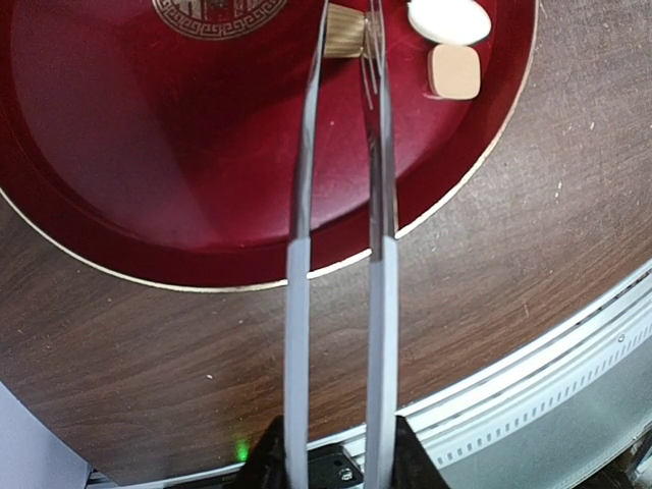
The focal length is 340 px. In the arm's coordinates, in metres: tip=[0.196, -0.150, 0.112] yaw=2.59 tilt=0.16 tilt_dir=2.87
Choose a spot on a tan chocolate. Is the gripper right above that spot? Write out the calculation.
Tan chocolate: pixel (344, 30)
Spot straight below the gripper: (308, 279)
Offset right in the image ≈ 0.015 m
Offset up in the image ≈ 0.126 m
Image right, in the arm's axes = (cos(yaw), sin(yaw)) = (cos(2.59), sin(2.59)) = (-0.852, 0.524)
Image up, in the arm's axes = (-sin(yaw), cos(yaw)) = (-0.524, -0.852)
Move = offset right · image right + offset up · image up = 0.015 · (-0.852, 0.524) + 0.126 · (-0.524, -0.852) = (-0.079, -0.099) m
Target = tip + move = (0.196, -0.150) + (-0.079, -0.099) = (0.117, -0.249) m
Length of the move = √((-0.079)² + (-0.099)²) = 0.127 m
Lined up (within 0.02 m)? 0.127 ≥ 0.02, so no
